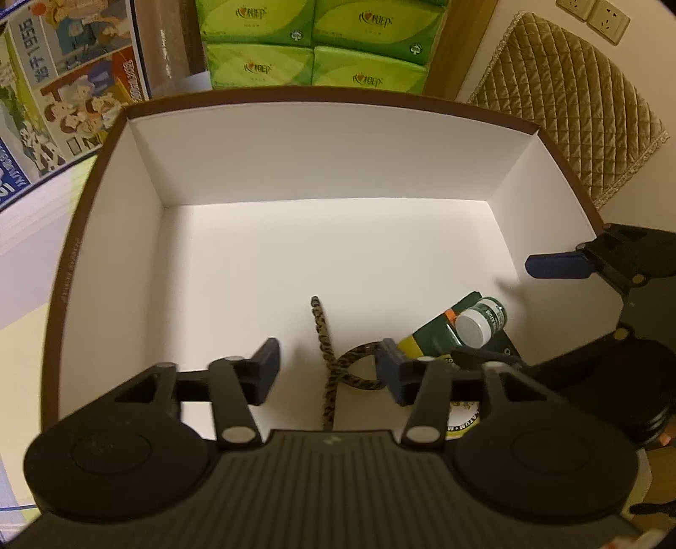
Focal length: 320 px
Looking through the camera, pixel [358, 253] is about twenty-seven centimetres away.
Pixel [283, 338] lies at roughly twenty-two centimetres from the camera.
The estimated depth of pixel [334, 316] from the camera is twenty-four centimetres.
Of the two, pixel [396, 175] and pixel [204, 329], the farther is pixel [396, 175].
